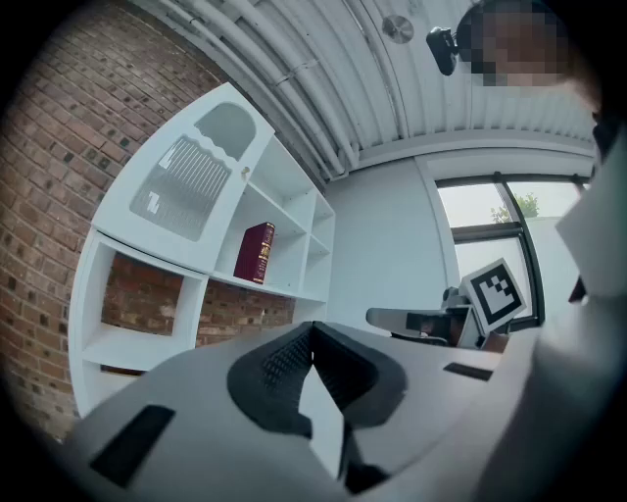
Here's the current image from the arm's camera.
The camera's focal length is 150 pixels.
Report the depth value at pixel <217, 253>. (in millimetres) 342 millimetres.
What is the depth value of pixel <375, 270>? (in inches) 42.5 inches.
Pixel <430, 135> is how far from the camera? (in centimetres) 108.5 centimetres.
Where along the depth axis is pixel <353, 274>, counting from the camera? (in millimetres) 1156 millimetres.
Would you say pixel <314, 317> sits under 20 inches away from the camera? No.
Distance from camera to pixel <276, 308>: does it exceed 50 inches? No.
